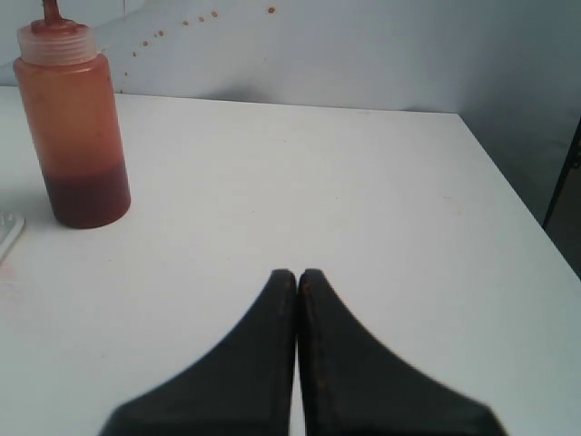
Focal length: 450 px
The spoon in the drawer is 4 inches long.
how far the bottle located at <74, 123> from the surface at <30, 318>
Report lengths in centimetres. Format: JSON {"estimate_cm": 15.0}
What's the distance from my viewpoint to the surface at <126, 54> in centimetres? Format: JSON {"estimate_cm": 67.4}
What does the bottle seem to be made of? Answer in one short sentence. It seems to be made of translucent plastic.
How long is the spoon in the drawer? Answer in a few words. 4 inches
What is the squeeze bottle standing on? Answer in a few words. A white tabletop
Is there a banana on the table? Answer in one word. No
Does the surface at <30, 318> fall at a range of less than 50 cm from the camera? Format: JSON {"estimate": true}
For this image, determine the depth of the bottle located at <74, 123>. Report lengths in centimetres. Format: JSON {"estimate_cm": 35.7}
